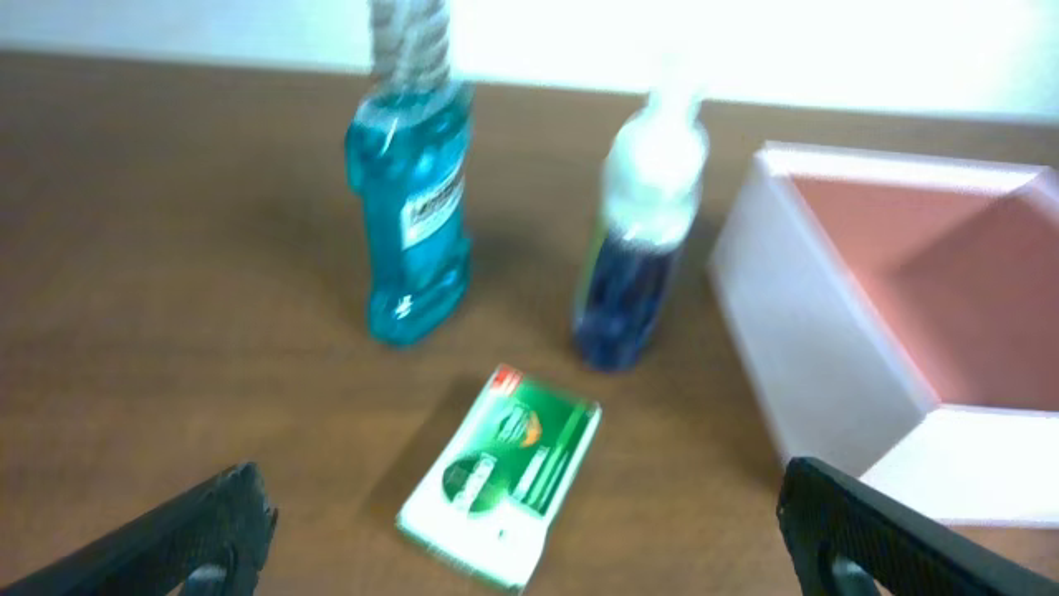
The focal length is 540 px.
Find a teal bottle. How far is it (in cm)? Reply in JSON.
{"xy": [409, 129], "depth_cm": 22.9}
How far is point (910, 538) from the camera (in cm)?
6.5
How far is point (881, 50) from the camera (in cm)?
58.6
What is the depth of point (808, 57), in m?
0.586
